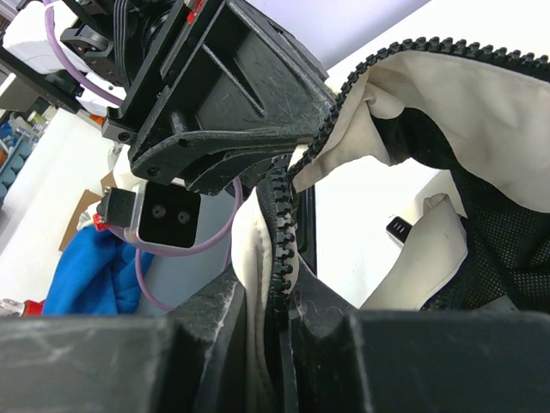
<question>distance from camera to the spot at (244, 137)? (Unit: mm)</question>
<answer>Along the camera's viewing axis, the spot at (244, 137) is 155 mm out.</answer>
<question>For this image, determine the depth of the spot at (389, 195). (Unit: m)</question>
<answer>In camera coordinates, the spot at (389, 195) has a depth of 0.448 m.</answer>
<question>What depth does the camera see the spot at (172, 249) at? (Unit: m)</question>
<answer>Along the camera's viewing axis, the spot at (172, 249) is 0.247 m out.</answer>
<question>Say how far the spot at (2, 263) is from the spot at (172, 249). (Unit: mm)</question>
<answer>The segment joining the spot at (2, 263) and the spot at (172, 249) has a length of 2059 mm.</answer>
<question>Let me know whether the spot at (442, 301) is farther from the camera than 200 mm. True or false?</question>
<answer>true</answer>
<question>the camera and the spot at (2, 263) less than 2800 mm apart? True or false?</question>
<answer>true</answer>
